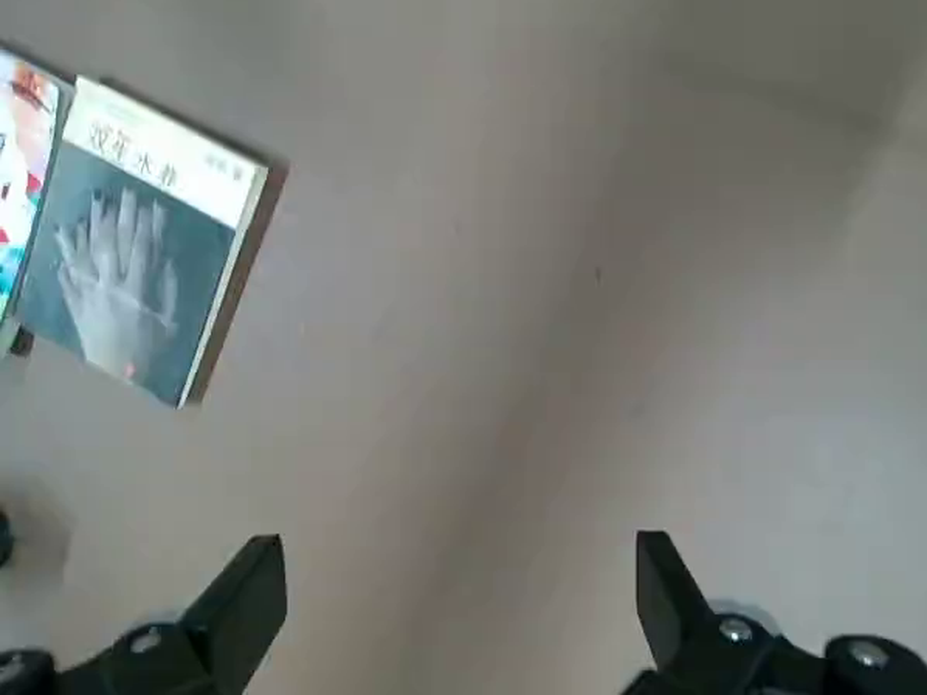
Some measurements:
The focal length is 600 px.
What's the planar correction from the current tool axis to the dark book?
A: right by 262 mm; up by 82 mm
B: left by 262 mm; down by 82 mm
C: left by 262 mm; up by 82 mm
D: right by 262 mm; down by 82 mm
C: left by 262 mm; up by 82 mm
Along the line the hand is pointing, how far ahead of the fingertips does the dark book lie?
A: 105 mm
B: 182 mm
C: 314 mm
C: 314 mm
